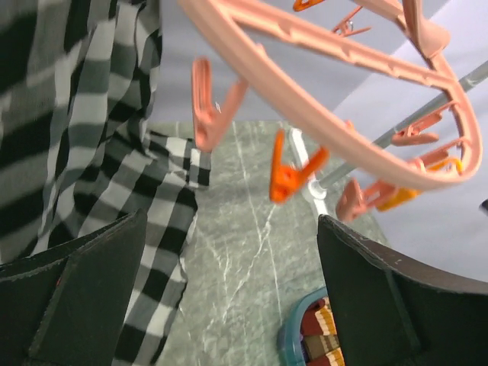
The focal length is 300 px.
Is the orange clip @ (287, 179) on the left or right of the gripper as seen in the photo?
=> From what I can see, right.
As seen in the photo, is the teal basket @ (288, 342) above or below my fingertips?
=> The teal basket @ (288, 342) appears below the fingertips in the photo.
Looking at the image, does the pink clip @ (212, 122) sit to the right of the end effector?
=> no
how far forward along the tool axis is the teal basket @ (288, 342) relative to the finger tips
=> Roughly 1.6 cm.
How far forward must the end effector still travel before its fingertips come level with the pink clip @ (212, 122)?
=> Around 6.0 cm to go.
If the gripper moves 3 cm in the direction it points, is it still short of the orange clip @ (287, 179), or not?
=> yes
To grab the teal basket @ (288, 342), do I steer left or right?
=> I'd say right.
